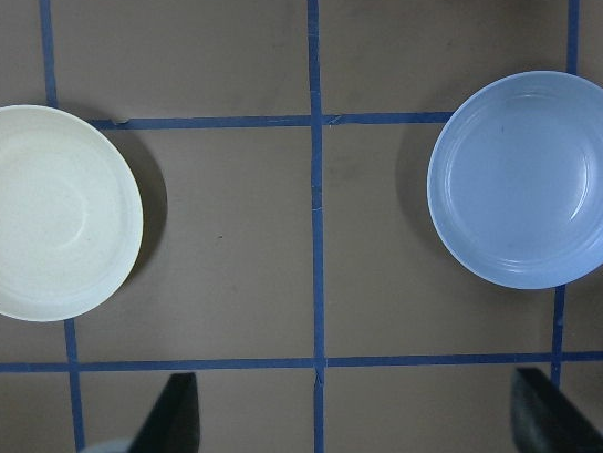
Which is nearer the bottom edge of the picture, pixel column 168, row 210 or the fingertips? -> The fingertips are closer to the bottom edge than pixel column 168, row 210.
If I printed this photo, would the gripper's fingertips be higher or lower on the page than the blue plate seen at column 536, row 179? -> The gripper's fingertips are lower in the photo.
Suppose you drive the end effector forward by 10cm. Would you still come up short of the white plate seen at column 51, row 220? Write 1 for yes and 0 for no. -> 1
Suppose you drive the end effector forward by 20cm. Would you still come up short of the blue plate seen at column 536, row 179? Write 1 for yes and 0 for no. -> 1
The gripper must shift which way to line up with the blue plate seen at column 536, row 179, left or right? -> I'm going with right.
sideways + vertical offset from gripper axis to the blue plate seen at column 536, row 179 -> Move the gripper 0.199m right and 0.036m up.
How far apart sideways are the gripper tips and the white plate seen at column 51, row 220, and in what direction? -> Something like 0.263m left.
